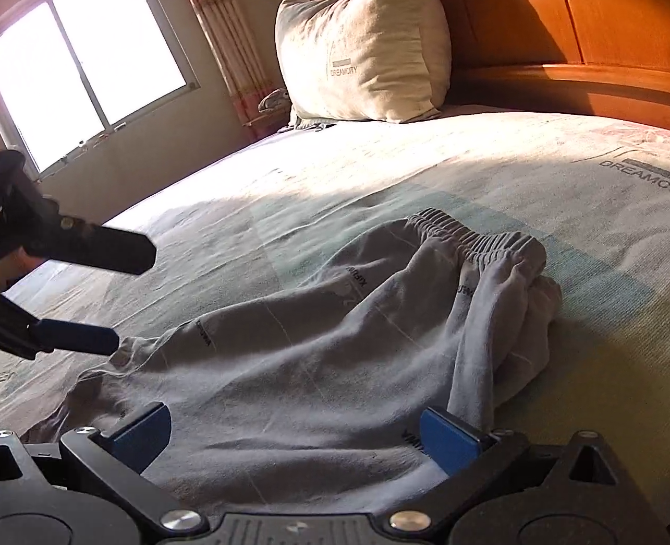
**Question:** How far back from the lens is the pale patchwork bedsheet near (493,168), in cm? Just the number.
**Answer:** 36.2

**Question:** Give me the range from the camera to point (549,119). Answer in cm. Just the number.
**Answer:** 46.3

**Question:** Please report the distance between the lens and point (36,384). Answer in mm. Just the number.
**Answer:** 327

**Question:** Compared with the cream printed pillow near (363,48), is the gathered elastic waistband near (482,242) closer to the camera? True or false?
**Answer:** true

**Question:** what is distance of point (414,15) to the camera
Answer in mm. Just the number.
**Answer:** 600

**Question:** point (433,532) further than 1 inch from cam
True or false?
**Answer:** true

